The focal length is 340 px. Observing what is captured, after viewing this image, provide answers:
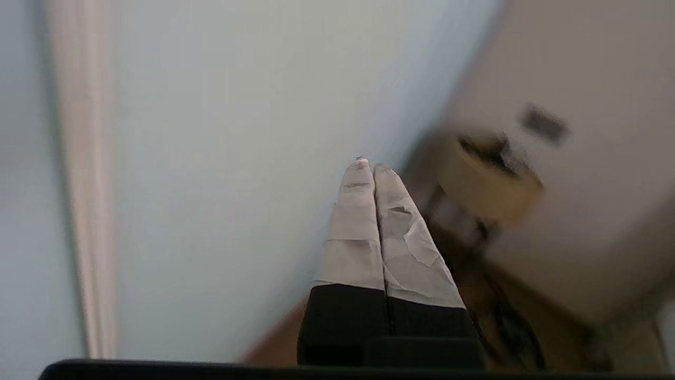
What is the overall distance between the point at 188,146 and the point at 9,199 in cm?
16.9

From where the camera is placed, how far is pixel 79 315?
1.261 ft

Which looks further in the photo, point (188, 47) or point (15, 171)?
point (188, 47)

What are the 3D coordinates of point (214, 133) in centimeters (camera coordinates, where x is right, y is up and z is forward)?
(-15.9, 7.4, 43.3)

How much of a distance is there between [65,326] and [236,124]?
12.11 inches

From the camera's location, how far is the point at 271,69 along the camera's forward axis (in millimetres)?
470

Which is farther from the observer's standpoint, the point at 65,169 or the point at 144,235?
the point at 144,235

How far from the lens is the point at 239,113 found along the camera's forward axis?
456mm

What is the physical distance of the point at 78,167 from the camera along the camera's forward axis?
0.997 feet

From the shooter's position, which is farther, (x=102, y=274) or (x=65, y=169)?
(x=102, y=274)

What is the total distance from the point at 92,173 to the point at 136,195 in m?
0.058

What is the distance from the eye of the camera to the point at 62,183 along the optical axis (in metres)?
0.300

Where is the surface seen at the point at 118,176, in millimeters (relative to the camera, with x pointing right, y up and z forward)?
(-225, 16, 343)

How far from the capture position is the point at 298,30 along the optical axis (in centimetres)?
47.6

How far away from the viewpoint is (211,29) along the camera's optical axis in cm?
35.9

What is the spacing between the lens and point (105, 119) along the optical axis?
302 mm

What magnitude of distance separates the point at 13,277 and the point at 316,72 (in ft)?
1.495

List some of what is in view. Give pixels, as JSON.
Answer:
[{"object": "pale door glass", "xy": [210, 158]}]
